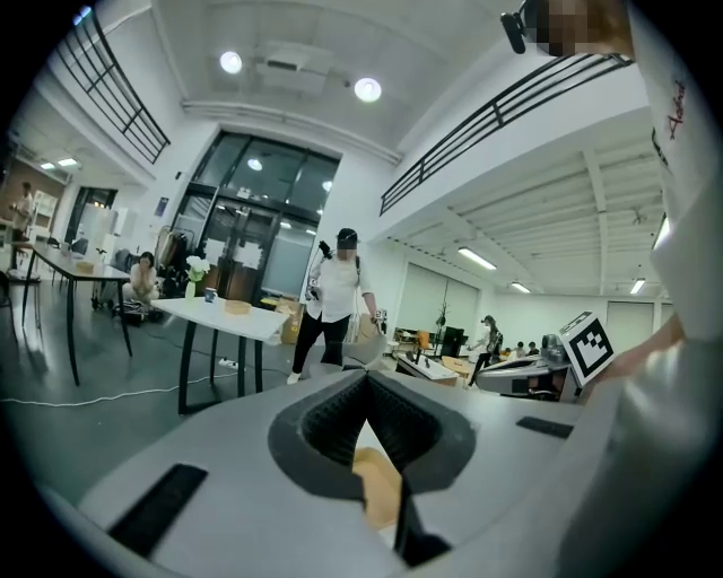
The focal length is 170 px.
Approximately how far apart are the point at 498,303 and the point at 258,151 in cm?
898.5

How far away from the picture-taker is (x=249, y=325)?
2.648 feet

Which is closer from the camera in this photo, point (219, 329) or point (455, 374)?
point (219, 329)

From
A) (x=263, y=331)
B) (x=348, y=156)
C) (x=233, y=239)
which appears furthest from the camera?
(x=348, y=156)

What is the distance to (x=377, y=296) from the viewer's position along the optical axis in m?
4.04

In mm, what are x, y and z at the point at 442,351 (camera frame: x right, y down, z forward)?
(2350, 2004, 4720)

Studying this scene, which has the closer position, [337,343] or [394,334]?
[337,343]

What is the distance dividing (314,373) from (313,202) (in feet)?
12.62

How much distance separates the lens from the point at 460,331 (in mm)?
4708

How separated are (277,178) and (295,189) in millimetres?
534

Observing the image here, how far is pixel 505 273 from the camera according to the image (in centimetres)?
409.6

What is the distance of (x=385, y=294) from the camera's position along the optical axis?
413.0 centimetres

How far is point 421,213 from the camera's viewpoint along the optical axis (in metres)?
2.28

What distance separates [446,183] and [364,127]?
3476mm

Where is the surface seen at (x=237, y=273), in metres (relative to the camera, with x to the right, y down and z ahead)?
(-2.720, -0.258, 3.164)

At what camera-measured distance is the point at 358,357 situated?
4.624 ft

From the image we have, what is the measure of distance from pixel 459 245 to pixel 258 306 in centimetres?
458.9

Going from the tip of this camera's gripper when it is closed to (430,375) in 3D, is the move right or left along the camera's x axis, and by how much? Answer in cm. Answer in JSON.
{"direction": "right", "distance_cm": 61.7}

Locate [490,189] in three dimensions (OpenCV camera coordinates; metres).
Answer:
(1.560, -1.199, 1.657)

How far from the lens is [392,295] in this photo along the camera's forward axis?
4.20 meters

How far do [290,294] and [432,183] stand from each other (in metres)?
3.37

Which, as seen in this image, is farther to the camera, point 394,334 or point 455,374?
point 394,334

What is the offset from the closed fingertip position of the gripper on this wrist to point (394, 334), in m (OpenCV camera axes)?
(0.764, 1.205, 4.125)

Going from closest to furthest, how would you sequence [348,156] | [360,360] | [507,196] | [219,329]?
[219,329]
[360,360]
[507,196]
[348,156]

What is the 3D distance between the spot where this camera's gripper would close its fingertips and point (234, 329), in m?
0.87

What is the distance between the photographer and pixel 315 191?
12.470ft

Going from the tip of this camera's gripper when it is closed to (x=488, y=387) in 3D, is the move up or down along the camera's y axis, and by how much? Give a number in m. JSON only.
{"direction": "down", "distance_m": 0.091}
